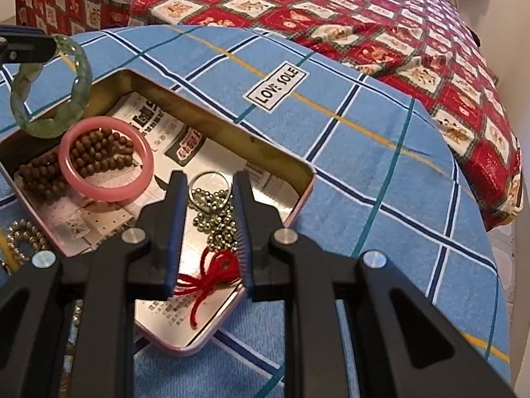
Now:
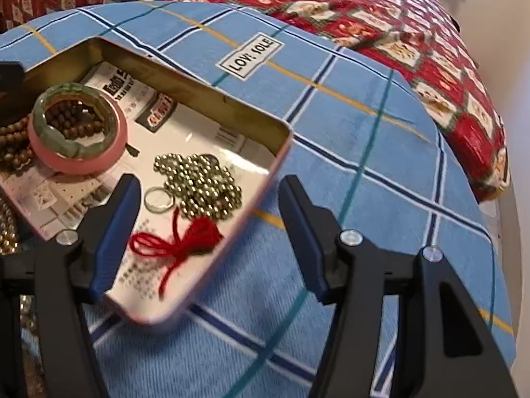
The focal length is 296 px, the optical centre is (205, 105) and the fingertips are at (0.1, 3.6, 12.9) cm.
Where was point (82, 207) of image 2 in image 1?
[113, 237]
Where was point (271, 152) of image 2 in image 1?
[294, 188]
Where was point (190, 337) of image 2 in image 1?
[212, 359]
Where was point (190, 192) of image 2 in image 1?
[218, 227]
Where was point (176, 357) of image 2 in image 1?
[199, 376]
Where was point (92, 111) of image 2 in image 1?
[122, 142]
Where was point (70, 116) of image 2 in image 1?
[100, 147]
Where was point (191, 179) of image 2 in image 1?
[218, 215]
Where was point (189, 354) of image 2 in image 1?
[210, 374]
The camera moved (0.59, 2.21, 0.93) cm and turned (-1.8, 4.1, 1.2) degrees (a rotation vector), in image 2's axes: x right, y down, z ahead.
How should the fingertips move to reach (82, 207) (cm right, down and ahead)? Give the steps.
Same point in image 1: (113, 237)
Lens distortion: too large to triangulate
Estimated depth ~ 17.6 cm
Right of the camera ~ -8.2 cm
Down from the camera ~ 6.8 cm
From the fingertips = (right, down, depth) - fingertips = (-8.2, 6.8, 17.6) - (0.1, 3.6, 12.9) = (-8.3, 3.2, 4.7) cm
If I closed now, would that point be between the fingertips? no
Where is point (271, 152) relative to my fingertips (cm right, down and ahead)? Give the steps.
Same point in image 1: (294, 188)
Lens distortion: too large to triangulate
Estimated depth ~ 21.3 cm
Right of the camera ~ 4.9 cm
Down from the camera ~ 3.4 cm
From the fingertips = (right, down, depth) - fingertips = (4.9, 3.4, 21.3) - (0.1, 3.6, 12.9) = (4.8, -0.2, 8.4) cm
If I closed now, would that point be between the fingertips? no
